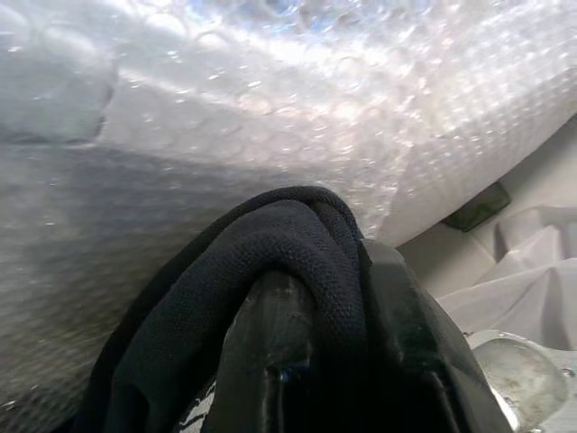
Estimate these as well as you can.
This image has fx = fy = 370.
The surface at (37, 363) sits 15 cm from the camera.
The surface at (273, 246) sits 7 cm from the camera.
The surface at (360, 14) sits 9 cm from the camera.
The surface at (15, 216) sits 10 cm from the camera.
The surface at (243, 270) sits 8 cm from the camera.
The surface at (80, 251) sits 12 cm from the camera.
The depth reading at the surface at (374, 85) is 11 cm.
